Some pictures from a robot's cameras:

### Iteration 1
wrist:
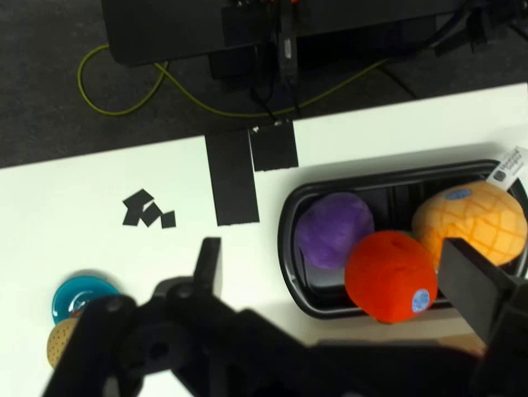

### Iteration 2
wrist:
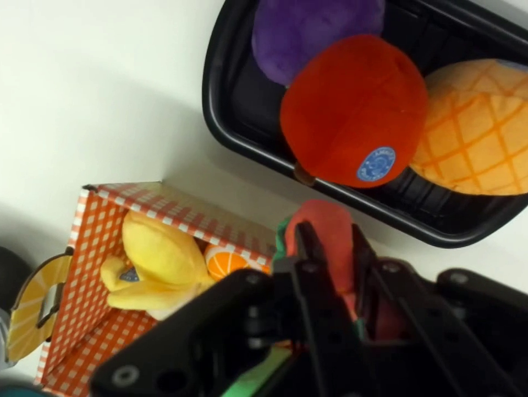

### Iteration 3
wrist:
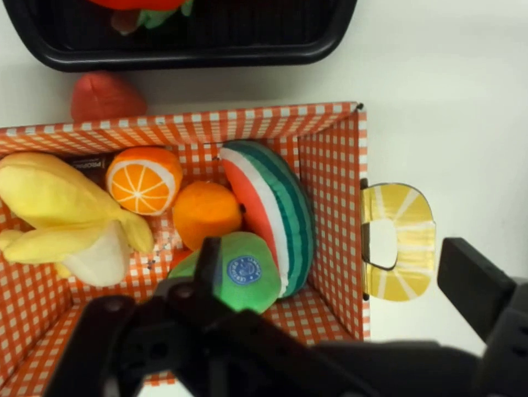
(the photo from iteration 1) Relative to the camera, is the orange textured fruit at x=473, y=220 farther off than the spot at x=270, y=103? no
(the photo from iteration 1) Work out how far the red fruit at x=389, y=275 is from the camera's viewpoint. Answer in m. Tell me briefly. Looks like 0.344 m.
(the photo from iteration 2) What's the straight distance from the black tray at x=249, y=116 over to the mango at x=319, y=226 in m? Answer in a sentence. The distance is about 0.174 m.
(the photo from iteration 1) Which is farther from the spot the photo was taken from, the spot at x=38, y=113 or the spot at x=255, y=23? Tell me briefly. Probably the spot at x=38, y=113.
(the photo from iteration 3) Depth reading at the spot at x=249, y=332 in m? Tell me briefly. 0.091 m.
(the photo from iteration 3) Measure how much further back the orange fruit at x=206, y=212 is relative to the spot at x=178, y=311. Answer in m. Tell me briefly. Just about 0.186 m.
